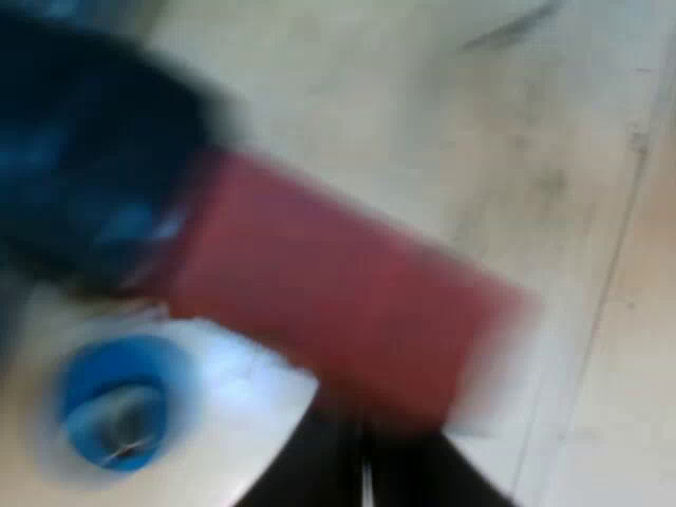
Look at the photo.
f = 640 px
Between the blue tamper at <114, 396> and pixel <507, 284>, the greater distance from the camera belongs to pixel <507, 284>.
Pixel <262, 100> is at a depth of 28.3 cm.
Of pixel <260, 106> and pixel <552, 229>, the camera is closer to pixel <260, 106>.
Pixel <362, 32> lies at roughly 30.4 cm from the camera.
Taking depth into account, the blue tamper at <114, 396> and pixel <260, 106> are 13.5 cm apart.
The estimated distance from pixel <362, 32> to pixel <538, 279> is 14.7 cm.
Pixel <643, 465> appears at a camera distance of 32.4 cm.
